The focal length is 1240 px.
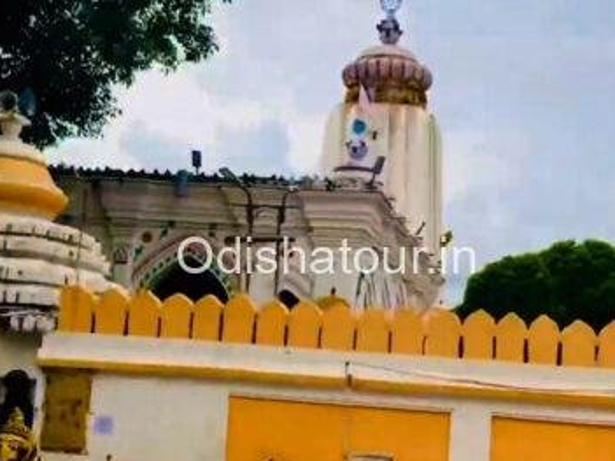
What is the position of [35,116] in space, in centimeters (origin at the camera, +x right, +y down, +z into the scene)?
(-432, -181, 1985)

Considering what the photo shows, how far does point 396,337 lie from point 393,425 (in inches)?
31.3

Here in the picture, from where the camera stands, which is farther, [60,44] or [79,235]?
[60,44]

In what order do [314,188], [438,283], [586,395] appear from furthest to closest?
[438,283]
[314,188]
[586,395]

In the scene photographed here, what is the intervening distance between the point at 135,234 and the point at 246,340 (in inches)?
474

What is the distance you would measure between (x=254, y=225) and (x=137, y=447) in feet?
36.6

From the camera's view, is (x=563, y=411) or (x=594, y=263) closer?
(x=563, y=411)

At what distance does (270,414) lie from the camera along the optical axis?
37.6 ft

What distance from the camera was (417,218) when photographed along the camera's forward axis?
1398 inches

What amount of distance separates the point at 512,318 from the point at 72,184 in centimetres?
1390

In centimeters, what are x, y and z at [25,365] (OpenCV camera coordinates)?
(-277, 133, 1221)

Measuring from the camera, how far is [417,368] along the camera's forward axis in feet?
36.7

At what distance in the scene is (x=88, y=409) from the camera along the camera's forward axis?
11.9 metres

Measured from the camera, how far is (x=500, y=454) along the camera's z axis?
10.9 m

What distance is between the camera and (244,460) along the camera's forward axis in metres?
11.5

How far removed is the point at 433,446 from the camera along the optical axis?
36.4 ft

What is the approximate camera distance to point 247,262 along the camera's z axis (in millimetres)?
22701

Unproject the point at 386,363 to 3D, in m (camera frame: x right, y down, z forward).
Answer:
(0.72, 1.21, 11.26)

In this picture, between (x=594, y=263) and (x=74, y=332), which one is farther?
(x=594, y=263)

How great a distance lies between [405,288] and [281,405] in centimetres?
1695

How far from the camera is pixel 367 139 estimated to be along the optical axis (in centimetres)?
2643

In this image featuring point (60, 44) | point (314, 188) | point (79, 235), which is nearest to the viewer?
point (79, 235)

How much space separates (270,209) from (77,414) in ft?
36.1
